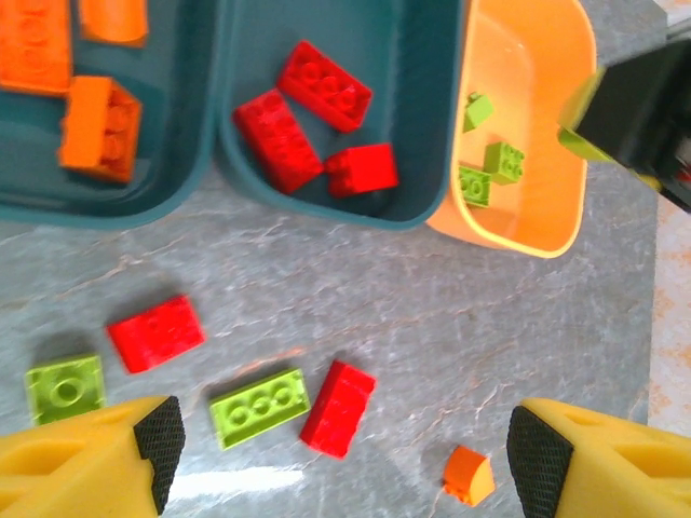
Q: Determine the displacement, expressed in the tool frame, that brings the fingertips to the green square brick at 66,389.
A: 14.8 centimeters to the left, then 8.7 centimeters down, then 9.9 centimeters forward
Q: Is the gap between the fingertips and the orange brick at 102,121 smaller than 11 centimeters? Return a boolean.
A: False
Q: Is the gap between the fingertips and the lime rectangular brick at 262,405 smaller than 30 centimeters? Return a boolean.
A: True
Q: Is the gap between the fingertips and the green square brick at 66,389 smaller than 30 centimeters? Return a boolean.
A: True
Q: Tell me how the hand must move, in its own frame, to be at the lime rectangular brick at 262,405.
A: 5.6 centimeters to the left, then 14.3 centimeters down, then 14.7 centimeters forward
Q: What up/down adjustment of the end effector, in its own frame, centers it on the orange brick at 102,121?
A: 4.2 centimeters up
